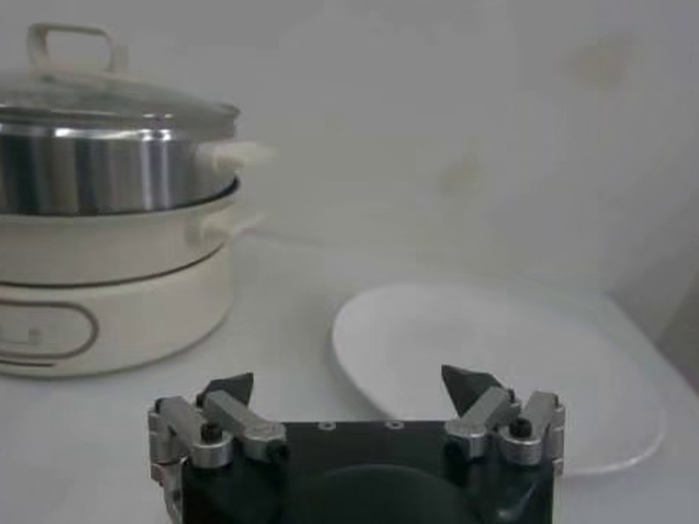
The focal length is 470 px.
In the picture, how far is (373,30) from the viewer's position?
0.664 meters

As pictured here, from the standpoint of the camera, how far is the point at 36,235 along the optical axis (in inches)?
12.87

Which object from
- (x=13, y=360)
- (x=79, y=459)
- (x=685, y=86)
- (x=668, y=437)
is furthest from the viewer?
(x=685, y=86)

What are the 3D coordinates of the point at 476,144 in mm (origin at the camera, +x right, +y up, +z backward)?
(183, 170, -692)

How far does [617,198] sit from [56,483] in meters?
0.741

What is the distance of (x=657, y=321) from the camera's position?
742 mm

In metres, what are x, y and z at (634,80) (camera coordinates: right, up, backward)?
(0.378, 0.241, -0.640)

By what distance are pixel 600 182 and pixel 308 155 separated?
1.406 ft

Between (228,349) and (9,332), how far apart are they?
185 mm

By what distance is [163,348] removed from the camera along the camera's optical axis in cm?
41.4

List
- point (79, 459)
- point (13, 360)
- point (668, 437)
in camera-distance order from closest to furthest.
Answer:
point (79, 459) → point (13, 360) → point (668, 437)

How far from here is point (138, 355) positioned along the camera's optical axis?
0.398 metres

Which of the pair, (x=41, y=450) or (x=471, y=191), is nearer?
(x=41, y=450)

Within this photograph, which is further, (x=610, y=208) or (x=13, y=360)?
(x=610, y=208)

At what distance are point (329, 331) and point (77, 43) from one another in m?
0.635

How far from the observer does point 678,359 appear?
0.754 m

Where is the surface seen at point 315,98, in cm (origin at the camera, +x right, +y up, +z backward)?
(-5.2, 24.5, -70.7)

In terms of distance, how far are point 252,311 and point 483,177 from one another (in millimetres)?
396

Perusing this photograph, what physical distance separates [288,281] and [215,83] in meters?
0.344

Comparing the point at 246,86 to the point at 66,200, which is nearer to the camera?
the point at 66,200

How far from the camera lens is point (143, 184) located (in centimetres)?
35.2

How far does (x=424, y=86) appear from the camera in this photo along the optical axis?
0.676 m

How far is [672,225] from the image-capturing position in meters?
0.694
